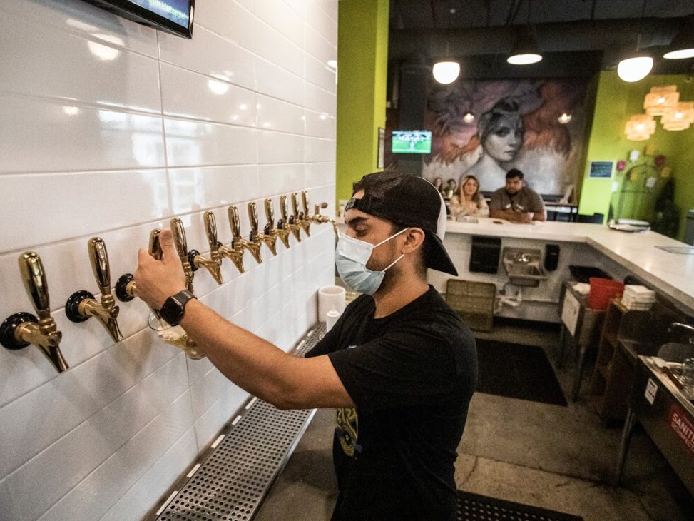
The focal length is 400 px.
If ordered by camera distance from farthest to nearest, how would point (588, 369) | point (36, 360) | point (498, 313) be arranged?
point (498, 313), point (588, 369), point (36, 360)

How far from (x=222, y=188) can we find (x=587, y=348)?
2667 mm

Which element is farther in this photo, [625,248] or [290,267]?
[625,248]

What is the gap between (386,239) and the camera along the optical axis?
111 centimetres

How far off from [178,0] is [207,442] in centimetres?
127

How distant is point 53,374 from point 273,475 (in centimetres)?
67

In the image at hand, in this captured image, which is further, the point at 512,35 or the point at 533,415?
the point at 512,35

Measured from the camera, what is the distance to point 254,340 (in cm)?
86

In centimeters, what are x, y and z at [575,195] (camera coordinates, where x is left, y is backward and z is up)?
(-520, -894, 148)

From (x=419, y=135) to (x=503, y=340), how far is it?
3824 millimetres

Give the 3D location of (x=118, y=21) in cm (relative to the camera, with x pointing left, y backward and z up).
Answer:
(49, -86, 52)

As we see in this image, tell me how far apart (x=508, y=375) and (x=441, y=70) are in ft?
10.7

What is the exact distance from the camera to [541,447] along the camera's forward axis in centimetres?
230

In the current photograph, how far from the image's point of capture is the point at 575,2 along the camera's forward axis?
558 centimetres

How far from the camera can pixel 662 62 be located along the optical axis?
6.83m

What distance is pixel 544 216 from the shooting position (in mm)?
4570

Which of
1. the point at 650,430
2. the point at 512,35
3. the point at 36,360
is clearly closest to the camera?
the point at 36,360

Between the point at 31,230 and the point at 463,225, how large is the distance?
351 cm

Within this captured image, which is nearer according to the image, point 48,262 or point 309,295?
point 48,262

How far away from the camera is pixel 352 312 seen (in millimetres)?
1342

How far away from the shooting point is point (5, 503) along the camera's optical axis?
0.72 metres

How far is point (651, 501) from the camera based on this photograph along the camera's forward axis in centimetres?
194

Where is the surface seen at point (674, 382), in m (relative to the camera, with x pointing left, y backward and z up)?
(-1.39, -1.66, -0.52)
